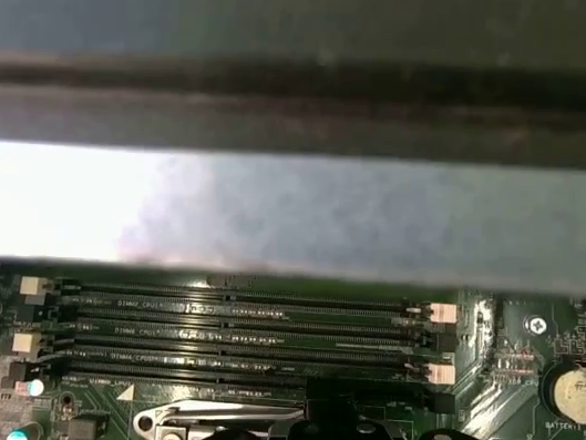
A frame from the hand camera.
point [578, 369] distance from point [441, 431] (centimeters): 8.1
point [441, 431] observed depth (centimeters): 11.0
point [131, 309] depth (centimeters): 17.1
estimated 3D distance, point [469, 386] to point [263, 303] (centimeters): 8.4
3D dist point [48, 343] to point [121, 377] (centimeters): 2.9
